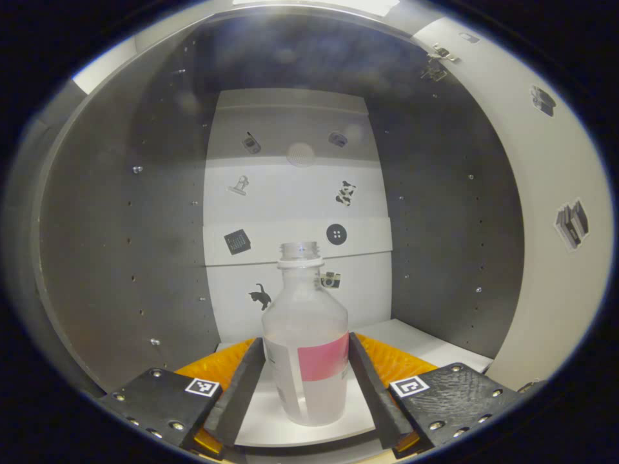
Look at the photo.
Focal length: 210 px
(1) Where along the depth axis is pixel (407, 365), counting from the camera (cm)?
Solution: The depth is 8.5 centimeters.
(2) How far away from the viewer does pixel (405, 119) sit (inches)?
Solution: Estimated at 12.5 inches.
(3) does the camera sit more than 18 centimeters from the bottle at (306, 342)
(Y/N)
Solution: N
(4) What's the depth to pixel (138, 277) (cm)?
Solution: I'd say 12.9 centimeters.
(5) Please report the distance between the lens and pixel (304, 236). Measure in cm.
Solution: 41.6 centimeters or so.
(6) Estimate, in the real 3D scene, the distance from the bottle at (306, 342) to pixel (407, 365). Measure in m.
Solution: Around 0.063 meters, point to point.
